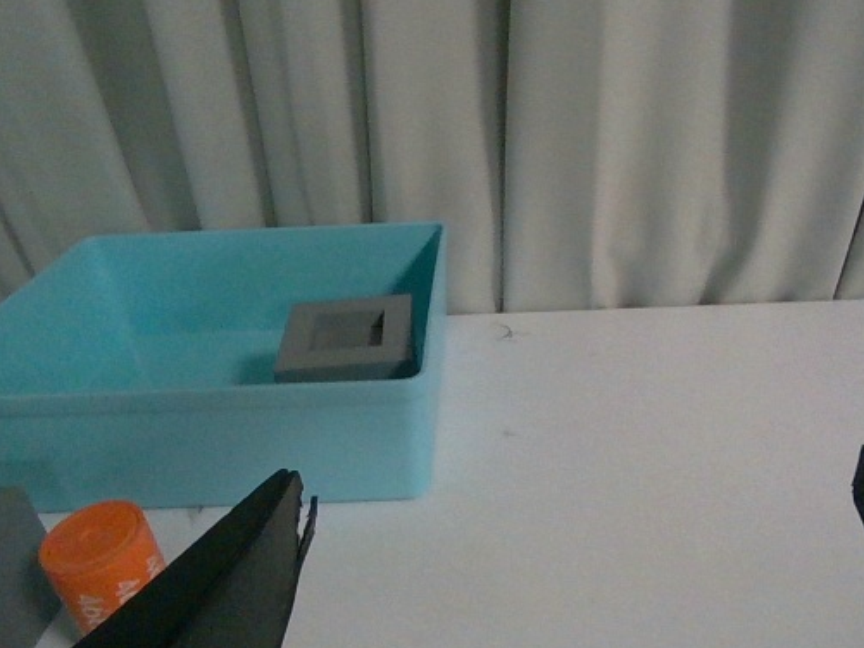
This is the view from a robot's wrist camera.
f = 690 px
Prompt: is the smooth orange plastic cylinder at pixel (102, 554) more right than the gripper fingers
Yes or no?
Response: no

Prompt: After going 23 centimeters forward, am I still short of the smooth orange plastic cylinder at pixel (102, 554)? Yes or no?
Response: no

